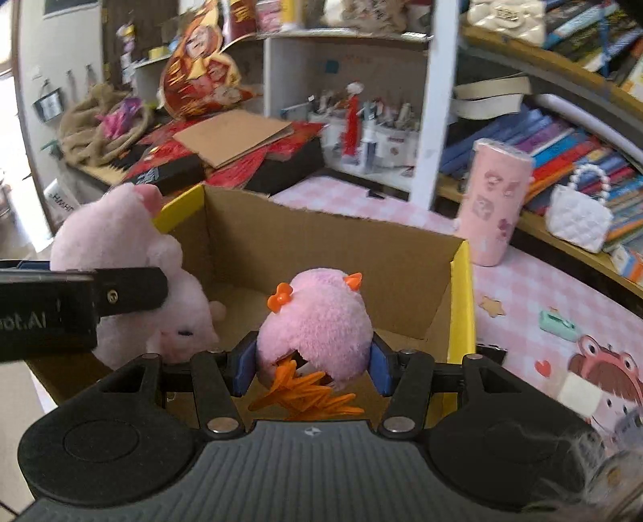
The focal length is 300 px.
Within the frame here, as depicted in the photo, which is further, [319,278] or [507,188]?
[507,188]

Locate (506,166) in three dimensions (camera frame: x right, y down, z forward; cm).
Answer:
(24.2, -12.3, 29.5)

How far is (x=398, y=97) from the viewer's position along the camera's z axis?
0.685 metres

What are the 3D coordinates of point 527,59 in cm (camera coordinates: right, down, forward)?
(36.6, -34.9, 30.9)

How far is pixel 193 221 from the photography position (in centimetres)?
27.1

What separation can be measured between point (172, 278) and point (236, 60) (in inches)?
29.78

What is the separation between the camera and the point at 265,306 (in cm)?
30.9

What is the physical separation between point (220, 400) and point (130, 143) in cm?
90.5

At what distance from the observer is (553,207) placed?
37.4 cm

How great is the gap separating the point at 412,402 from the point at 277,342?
0.061m

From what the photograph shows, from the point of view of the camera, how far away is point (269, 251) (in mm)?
286

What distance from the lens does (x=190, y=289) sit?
0.143 m

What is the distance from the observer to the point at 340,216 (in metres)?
0.241

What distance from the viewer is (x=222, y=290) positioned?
1.055 feet

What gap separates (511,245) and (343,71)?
660mm

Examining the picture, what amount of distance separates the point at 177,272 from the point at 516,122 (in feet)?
1.878

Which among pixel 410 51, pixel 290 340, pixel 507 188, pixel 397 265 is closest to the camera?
pixel 290 340

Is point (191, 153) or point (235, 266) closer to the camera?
point (235, 266)

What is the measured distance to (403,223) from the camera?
18.29 inches

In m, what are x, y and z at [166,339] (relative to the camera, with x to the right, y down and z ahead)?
(-0.068, 0.035, 0.128)

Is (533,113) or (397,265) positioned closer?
(397,265)

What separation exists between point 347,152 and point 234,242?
1.159ft

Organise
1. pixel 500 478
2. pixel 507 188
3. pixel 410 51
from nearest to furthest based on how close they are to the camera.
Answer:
1. pixel 500 478
2. pixel 507 188
3. pixel 410 51
